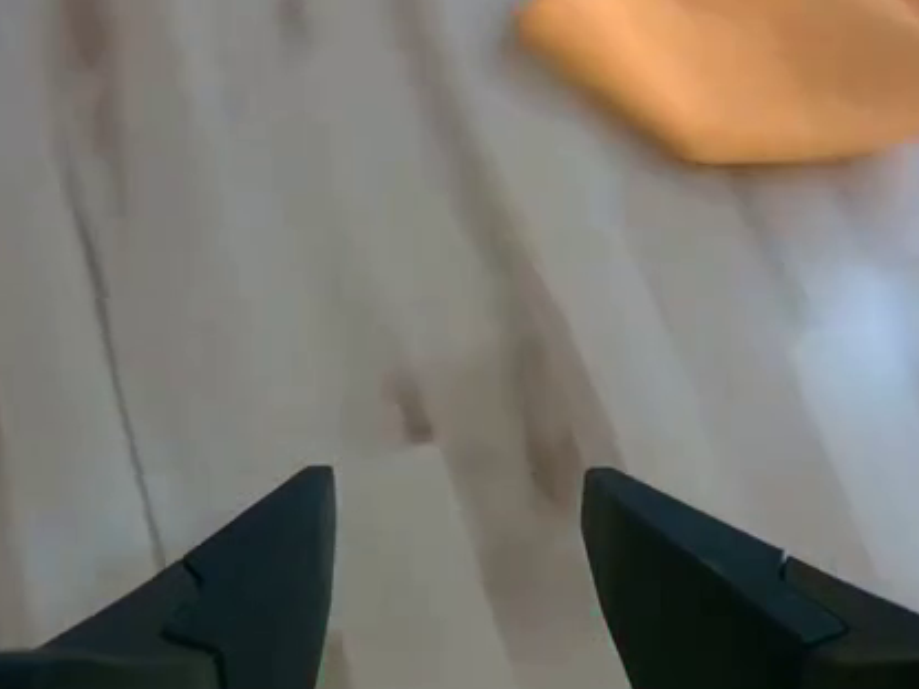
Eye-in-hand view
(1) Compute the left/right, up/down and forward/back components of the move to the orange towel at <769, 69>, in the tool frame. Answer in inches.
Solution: 4.7 in right, 2.7 in up, 7.4 in forward
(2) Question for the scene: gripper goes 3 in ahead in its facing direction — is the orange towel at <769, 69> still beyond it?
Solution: yep
